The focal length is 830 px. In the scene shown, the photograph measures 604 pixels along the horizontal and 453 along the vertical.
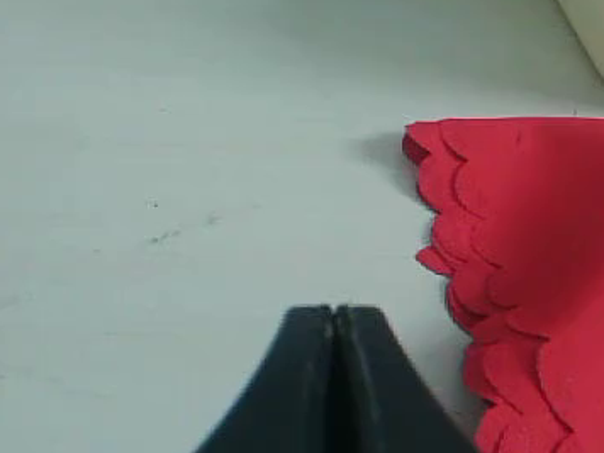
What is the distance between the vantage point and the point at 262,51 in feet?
1.681

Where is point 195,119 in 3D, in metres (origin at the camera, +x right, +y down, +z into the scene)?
(-0.058, -0.058, 0.452)

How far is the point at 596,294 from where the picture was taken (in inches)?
14.19

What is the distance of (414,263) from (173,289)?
108mm

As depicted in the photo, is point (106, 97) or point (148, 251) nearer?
point (148, 251)

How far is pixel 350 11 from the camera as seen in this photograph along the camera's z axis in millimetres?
567

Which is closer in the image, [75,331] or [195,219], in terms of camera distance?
[75,331]

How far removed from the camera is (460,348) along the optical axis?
1.137ft

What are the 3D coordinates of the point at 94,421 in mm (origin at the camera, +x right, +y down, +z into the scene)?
(-73, 68, 308)

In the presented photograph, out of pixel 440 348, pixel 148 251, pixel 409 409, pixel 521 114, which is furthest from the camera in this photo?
pixel 521 114

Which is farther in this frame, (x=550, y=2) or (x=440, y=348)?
(x=550, y=2)

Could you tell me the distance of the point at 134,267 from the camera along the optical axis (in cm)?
36.6

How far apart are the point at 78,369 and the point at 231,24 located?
11.10 inches

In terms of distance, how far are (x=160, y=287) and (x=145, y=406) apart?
0.059 meters

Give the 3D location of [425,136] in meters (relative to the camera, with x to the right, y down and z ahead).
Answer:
(0.066, -0.048, 0.441)

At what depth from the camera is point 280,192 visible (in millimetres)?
412

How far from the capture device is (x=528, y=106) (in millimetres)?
493

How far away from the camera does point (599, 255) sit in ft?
1.237

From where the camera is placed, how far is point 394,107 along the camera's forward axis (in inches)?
18.82

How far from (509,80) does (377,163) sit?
13.2 cm

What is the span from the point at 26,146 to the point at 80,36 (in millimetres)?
114

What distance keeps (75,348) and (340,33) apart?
0.962ft

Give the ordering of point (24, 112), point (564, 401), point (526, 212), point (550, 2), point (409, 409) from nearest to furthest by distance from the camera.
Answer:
1. point (409, 409)
2. point (564, 401)
3. point (526, 212)
4. point (24, 112)
5. point (550, 2)
